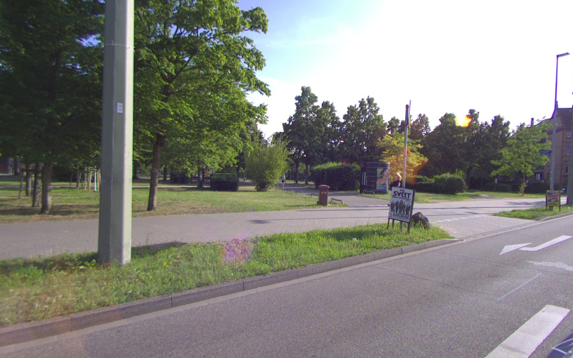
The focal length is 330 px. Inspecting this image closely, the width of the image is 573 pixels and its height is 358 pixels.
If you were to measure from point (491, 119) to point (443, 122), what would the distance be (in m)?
8.60

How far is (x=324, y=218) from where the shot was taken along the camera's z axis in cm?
1077

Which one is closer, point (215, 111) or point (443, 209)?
point (215, 111)

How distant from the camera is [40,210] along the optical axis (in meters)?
9.70

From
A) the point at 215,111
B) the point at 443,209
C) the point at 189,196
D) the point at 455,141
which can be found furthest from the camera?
the point at 455,141

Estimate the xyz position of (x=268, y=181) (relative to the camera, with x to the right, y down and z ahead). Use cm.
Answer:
(-161, 22, 2944)

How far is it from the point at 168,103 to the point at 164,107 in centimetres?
45

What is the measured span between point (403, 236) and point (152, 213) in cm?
733

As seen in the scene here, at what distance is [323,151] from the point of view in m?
49.4

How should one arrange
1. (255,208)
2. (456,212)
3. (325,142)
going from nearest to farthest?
(255,208) → (456,212) → (325,142)

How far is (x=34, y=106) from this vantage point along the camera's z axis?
29.1 feet

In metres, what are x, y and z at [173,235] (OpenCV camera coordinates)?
(-2.39, 1.16, 7.12)

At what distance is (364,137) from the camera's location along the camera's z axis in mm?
50045

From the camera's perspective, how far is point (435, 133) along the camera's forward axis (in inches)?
2084

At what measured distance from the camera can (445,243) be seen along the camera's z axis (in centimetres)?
825

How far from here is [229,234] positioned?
748 centimetres

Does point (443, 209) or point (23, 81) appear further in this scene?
point (443, 209)

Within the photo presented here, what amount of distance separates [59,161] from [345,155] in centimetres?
4549

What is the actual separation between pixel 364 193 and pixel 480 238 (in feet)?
51.6

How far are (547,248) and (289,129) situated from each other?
41979 millimetres

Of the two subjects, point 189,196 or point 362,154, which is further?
point 362,154

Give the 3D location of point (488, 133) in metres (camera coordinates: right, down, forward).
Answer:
(32.68, -7.10, 53.06)

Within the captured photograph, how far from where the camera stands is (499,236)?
940cm
